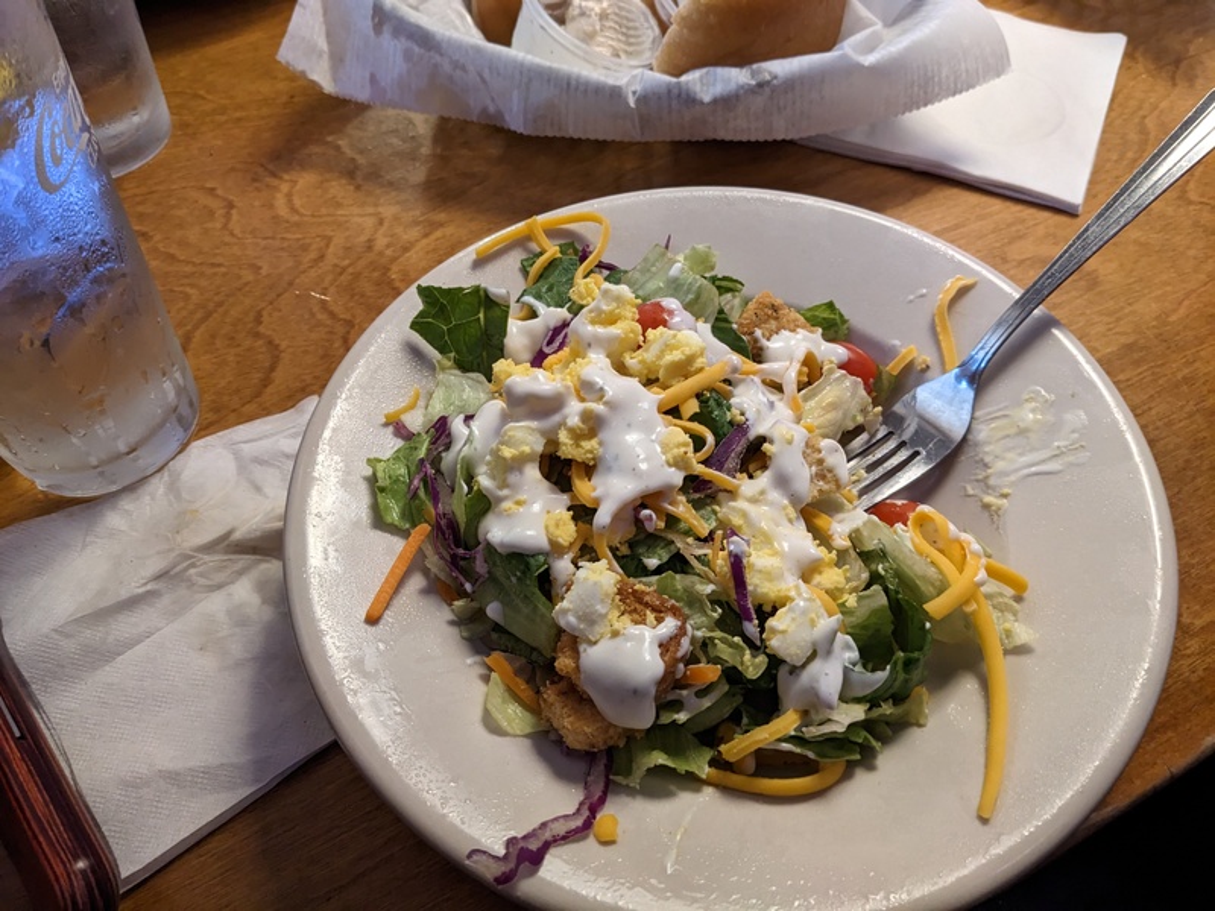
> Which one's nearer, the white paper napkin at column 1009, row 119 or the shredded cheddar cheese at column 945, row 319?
The shredded cheddar cheese.
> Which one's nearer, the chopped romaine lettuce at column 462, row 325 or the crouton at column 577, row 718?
The crouton.
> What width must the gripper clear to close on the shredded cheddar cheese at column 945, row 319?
About 4 mm.
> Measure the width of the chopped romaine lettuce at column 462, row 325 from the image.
About 30 mm.
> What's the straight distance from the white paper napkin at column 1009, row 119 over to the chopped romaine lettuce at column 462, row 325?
About 253 mm.
